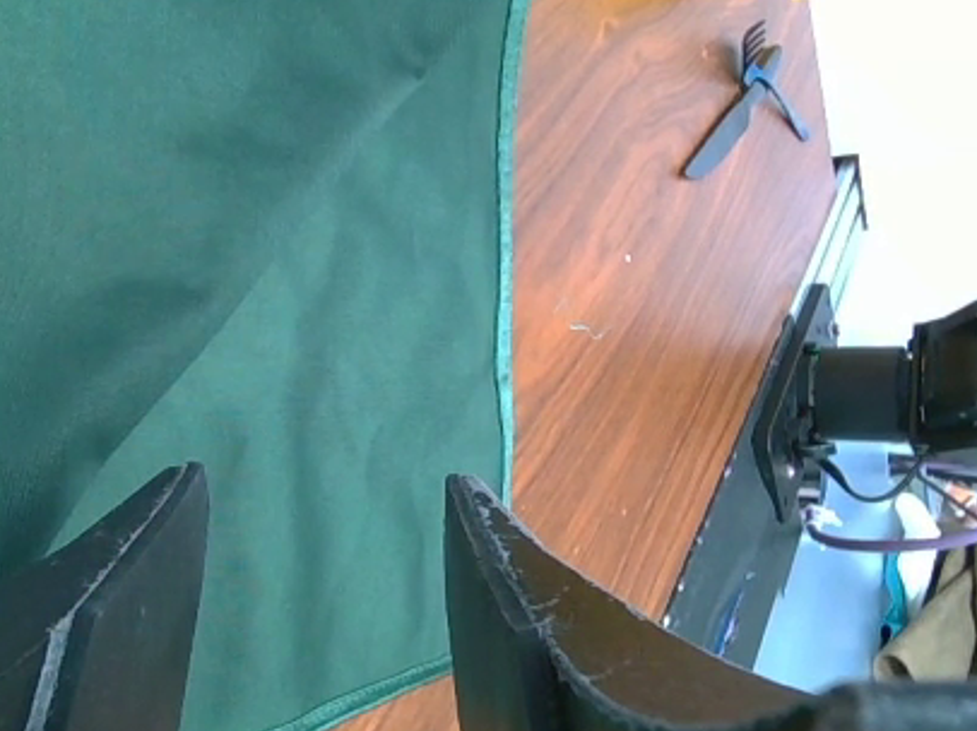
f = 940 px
The cloth @ (95, 94) sits on which side of the fingers, left or right?
Answer:
Left
How far does the hand have to reach forward to get level with the cloth @ (95, 94) in millimetres?
Answer:
86 millimeters
